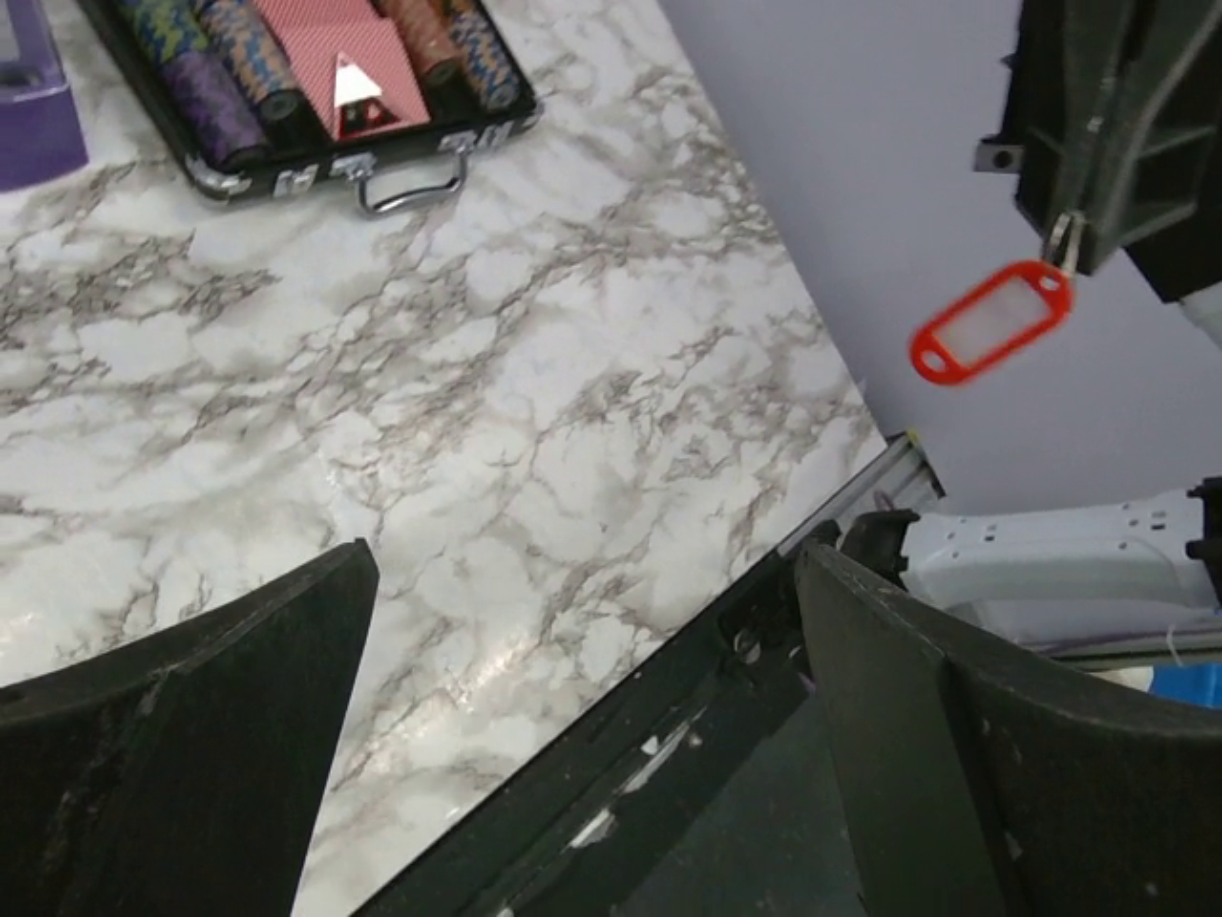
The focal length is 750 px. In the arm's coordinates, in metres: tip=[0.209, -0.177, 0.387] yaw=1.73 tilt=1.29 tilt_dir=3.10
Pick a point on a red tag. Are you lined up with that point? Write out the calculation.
Red tag: pixel (1024, 300)
Going straight down, the gripper lands at: (241, 679)
Error right in the image: about 0.114 m
Error up in the image: about 0.080 m
Image right, in the arm's axes = (cos(yaw), sin(yaw)) = (cos(1.73), sin(1.73)) = (-0.159, 0.987)
Image up, in the arm's axes = (-sin(yaw), cos(yaw)) = (-0.987, -0.159)
Move = error right * image right + error up * image up = 0.114 * (-0.159, 0.987) + 0.080 * (-0.987, -0.159) = (-0.097, 0.100) m
Target = tip + move = (0.209, -0.177) + (-0.097, 0.100) = (0.112, -0.077) m
Distance to move = sqrt((-0.097)^2 + 0.100^2) = 0.139 m
Lined up (within 0.02 m)? 0.139 >= 0.02, so no
